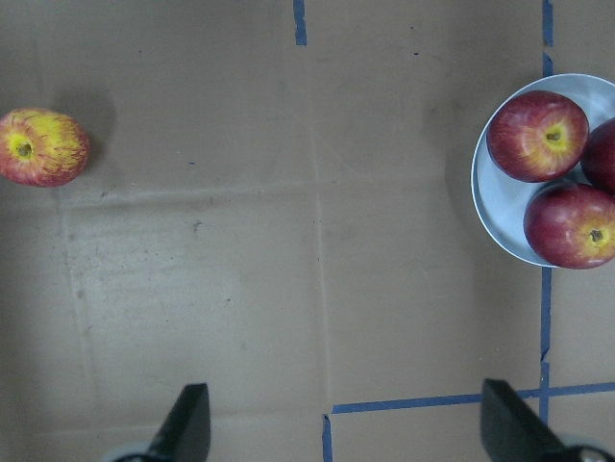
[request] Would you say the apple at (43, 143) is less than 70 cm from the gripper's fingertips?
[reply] Yep
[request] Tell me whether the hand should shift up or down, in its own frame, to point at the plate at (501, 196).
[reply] Up
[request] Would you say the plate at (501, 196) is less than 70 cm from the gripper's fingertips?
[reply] Yep
